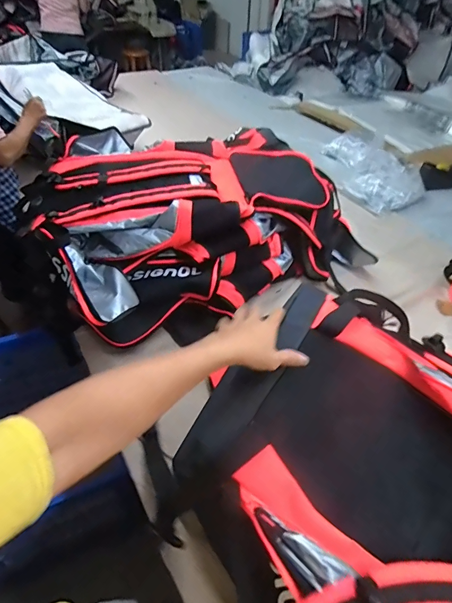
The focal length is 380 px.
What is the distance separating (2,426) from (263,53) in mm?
2531

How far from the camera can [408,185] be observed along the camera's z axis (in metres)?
1.50

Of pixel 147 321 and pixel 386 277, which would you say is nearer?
pixel 147 321

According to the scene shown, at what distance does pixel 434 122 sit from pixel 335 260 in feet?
3.74

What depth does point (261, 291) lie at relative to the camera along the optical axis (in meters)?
1.03

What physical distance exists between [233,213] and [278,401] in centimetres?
50.1

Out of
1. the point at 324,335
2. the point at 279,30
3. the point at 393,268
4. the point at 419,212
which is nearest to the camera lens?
the point at 324,335

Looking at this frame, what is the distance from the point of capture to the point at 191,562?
0.58 meters

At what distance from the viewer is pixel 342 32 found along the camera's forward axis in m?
2.32

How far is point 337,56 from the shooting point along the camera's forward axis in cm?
237.7

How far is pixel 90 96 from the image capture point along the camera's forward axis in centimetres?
171.0

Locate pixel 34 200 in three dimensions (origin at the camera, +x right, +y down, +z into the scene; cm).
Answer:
(-49.5, -26.0, 98.8)

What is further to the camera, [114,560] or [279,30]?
[279,30]

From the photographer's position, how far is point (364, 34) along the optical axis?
2278 millimetres

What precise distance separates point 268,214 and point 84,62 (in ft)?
5.45

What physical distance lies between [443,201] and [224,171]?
88.3 centimetres

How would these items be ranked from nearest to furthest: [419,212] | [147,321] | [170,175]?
[147,321] → [170,175] → [419,212]

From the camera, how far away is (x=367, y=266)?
1.14 metres

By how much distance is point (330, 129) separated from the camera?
1974mm

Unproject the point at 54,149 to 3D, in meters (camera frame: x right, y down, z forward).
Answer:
(-0.667, -0.593, 1.489)

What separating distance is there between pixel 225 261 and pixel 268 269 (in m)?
0.13

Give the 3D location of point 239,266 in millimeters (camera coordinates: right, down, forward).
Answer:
(35, -92, 991)

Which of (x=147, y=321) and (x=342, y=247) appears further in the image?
(x=342, y=247)
